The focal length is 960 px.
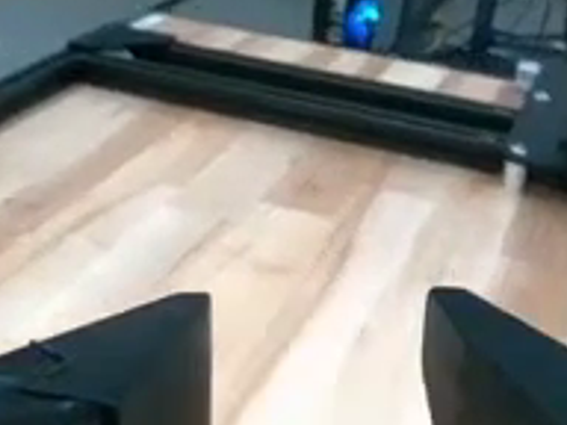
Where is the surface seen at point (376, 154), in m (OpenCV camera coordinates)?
(0.058, -0.037, 0.612)

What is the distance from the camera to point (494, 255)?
0.505 m

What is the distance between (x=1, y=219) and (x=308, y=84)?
0.269 metres

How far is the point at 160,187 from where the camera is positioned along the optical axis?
0.541 metres

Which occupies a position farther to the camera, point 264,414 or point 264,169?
point 264,169

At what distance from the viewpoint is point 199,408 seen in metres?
0.096

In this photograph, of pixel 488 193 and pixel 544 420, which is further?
pixel 488 193

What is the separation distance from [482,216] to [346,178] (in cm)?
8.4

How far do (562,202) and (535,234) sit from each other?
0.053 metres

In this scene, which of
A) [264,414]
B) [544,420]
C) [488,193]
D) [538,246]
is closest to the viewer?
[544,420]

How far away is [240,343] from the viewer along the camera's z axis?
414 millimetres

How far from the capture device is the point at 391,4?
198.4cm

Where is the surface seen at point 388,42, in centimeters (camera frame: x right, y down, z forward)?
(21.5, -35.5, 199.9)

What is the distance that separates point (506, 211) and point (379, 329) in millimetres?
155

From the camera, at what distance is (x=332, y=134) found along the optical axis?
629mm

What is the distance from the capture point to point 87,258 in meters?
0.463

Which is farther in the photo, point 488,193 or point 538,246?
point 488,193

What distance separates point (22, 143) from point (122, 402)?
0.530 m

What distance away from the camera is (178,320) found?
0.095m

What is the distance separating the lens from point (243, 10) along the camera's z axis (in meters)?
3.832

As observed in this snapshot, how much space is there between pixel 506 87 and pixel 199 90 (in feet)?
0.804

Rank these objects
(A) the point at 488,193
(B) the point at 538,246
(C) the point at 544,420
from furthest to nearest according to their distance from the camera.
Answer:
(A) the point at 488,193, (B) the point at 538,246, (C) the point at 544,420

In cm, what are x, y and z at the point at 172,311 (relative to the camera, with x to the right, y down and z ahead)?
(-1.2, 1.0, 9.9)
